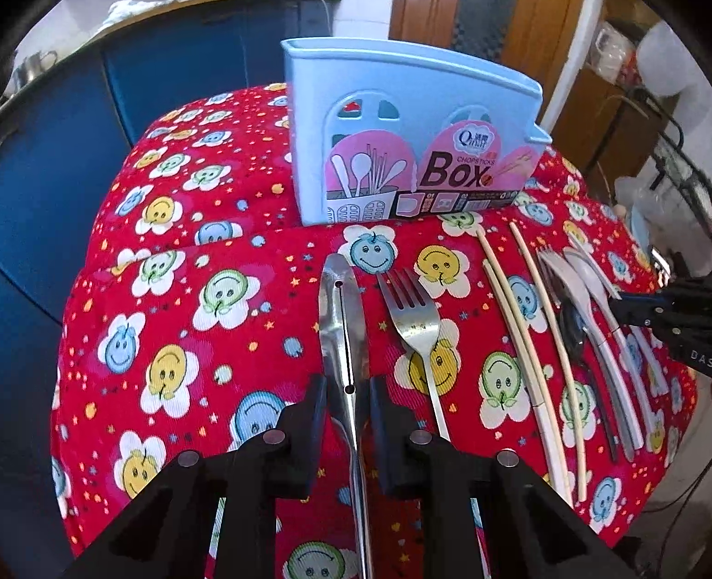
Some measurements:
The surface at 459,378 appears at a camera distance of 128 millimetres.
The depth of the box at 402,132 exceeds that of the surface at 423,87 by 21 millimetres.
Relative to the camera, the steel utensil at 340,316 sits at a depth of 126 millimetres.
The depth of the surface at 352,117 is 120 millimetres.
Out of the surface at 489,209 and the surface at 245,508, closest to the camera is the surface at 245,508.
Measured point to point, the box at 402,132 and the steel utensil at 340,316 are 99 millimetres apart.
